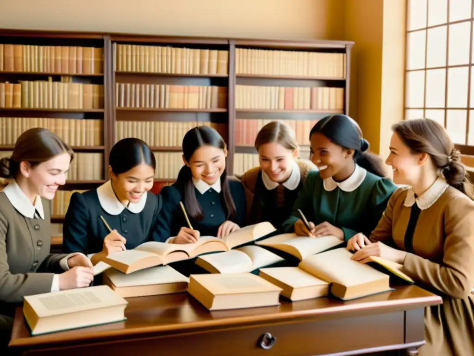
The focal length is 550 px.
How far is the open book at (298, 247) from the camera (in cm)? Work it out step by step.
Opposite edges: (256, 242), (335, 246)
Real size ~ 28.2 cm
Size in the image = sqrt((335 - 256)**2 + (246 - 242)**2) = 79 px
Depth = focal length * real size / size in the image = 550 * 28.2 / 79 = 196.3 cm
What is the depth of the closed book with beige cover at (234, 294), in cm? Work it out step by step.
Opposite edges: (188, 292), (281, 289)
Real size ~ 25.1 cm
Size in the image = sqrt((281 - 188)**2 + (292 - 289)**2) = 93 px
Depth = focal length * real size / size in the image = 550 * 25.1 / 93 = 148.4 cm
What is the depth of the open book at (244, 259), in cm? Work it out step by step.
Opposite edges: (195, 263), (283, 259)
Real size ~ 29.2 cm
Size in the image = sqrt((283 - 195)**2 + (263 - 259)**2) = 88 px
Depth = focal length * real size / size in the image = 550 * 29.2 / 88 = 182.5 cm
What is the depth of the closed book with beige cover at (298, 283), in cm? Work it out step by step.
Opposite edges: (263, 268), (319, 297)
Real size ~ 17.8 cm
Size in the image = sqrt((319 - 263)**2 + (297 - 268)**2) = 63 px
Depth = focal length * real size / size in the image = 550 * 17.8 / 63 = 155.4 cm
